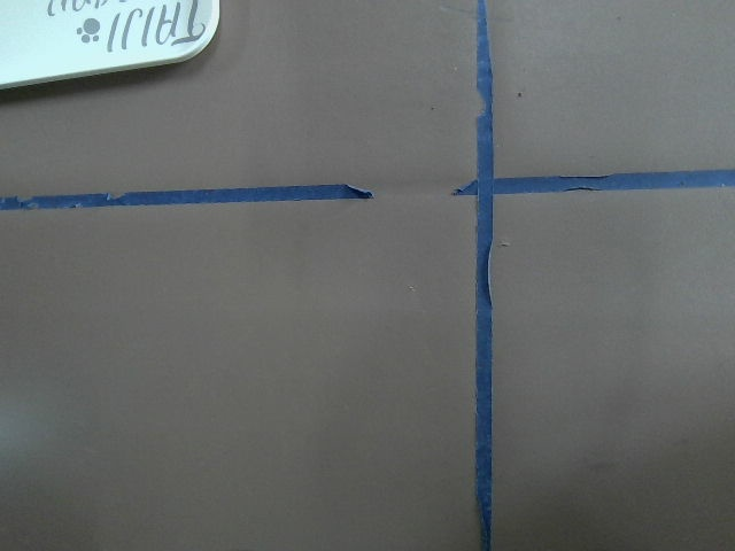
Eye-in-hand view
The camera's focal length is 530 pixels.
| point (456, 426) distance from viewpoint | 0.34 m. |
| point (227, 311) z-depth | 0.37 m. |
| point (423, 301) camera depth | 0.34 m. |
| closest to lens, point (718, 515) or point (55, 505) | Point (718, 515). |
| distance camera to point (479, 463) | 0.33 m. |
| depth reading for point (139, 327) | 0.38 m. |
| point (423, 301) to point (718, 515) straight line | 0.21 m. |
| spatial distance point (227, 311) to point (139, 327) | 0.07 m. |
